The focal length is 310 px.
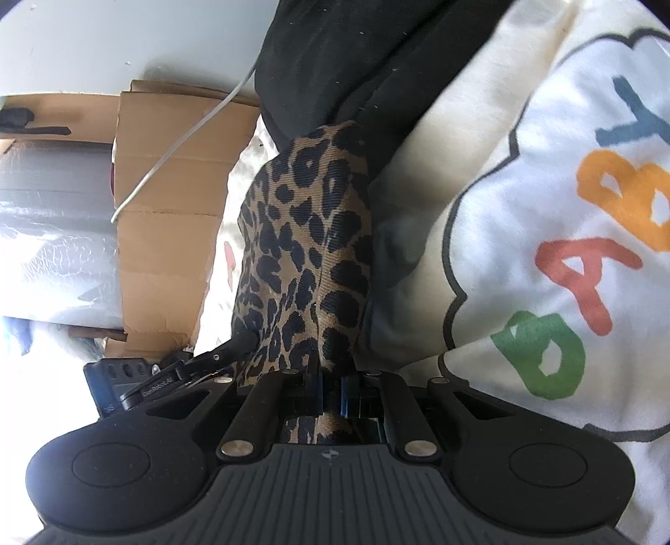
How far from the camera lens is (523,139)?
88mm

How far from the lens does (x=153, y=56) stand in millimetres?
263

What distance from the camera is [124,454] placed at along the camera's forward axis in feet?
0.15

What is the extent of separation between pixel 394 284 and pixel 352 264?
52mm

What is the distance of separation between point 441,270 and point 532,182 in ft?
0.17

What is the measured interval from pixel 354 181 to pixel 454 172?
5.1 cm

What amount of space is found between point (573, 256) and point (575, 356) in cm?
3.2

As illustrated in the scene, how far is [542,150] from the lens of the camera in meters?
0.08

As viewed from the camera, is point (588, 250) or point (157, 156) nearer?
point (588, 250)

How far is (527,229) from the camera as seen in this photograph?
0.09m

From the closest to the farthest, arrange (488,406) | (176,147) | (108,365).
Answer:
(488,406), (108,365), (176,147)

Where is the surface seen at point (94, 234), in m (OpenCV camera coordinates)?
(-0.538, -0.105, 0.542)

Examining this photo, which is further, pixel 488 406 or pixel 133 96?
pixel 133 96

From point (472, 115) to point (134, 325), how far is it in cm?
93.2

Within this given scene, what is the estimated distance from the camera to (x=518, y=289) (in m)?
0.10

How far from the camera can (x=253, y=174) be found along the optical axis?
0.33 metres

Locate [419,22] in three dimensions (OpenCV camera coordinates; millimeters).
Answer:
(43, -128, 108)

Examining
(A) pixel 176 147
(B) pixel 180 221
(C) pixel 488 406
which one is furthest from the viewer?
(B) pixel 180 221

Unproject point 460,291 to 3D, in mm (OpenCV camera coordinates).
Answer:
(51, 4, 114)

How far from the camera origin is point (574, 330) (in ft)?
0.25

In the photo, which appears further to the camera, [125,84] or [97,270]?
[97,270]

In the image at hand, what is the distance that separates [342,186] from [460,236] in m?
0.05

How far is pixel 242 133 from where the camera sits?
15.58 inches
